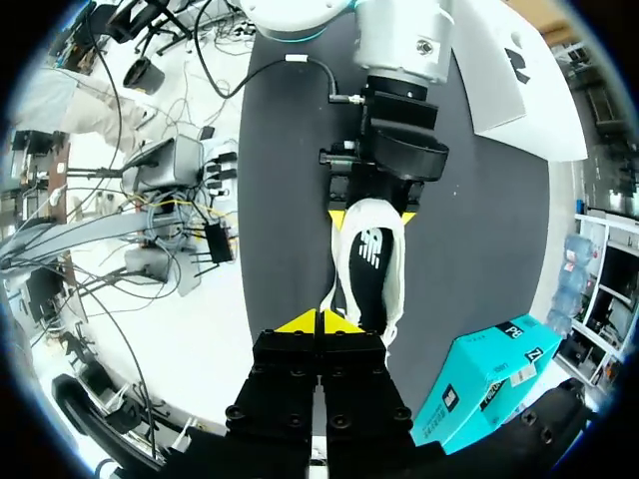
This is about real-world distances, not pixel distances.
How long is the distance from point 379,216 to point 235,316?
4.116 ft

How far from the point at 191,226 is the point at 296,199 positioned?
2.960ft

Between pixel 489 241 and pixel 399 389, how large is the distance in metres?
0.378

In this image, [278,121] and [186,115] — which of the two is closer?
[278,121]

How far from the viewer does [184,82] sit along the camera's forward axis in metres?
0.941

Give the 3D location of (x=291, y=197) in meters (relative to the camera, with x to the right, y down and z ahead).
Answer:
(-0.044, -0.056, 0.306)

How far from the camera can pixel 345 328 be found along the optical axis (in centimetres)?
9.3

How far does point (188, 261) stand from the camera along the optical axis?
2.843 ft

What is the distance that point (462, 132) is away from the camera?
276mm

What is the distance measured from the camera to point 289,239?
317 millimetres

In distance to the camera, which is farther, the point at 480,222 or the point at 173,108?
the point at 173,108

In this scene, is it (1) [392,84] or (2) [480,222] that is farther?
(2) [480,222]

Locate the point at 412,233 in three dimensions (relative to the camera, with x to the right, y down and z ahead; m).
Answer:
(0.144, -0.004, 0.309)

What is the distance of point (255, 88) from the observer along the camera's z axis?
0.278 m

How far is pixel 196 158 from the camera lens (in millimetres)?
880

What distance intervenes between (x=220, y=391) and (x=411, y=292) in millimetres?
1957

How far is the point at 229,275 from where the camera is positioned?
3.665ft
